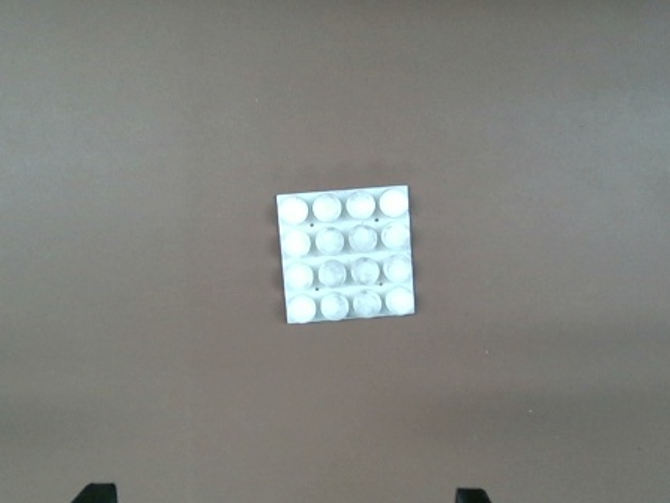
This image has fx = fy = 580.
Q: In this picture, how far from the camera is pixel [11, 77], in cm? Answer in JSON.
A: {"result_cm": 55.2}
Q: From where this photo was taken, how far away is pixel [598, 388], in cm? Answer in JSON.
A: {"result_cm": 59.0}
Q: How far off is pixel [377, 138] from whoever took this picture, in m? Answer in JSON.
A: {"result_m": 0.569}
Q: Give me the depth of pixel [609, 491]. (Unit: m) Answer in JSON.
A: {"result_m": 0.597}
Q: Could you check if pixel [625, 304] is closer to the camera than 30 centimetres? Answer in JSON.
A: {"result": false}
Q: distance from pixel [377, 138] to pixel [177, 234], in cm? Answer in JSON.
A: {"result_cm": 21.6}
